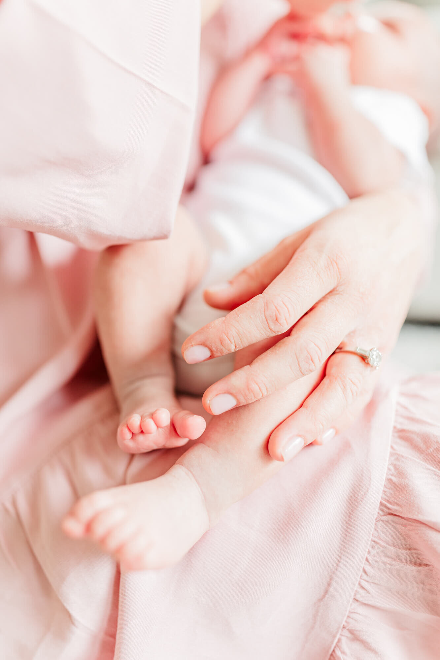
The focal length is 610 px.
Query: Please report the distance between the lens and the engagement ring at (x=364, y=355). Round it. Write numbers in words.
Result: Twenty-five centimetres
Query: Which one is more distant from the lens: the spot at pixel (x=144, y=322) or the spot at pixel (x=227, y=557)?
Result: The spot at pixel (x=144, y=322)
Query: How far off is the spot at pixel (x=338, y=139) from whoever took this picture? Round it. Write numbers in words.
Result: Thirty-six centimetres
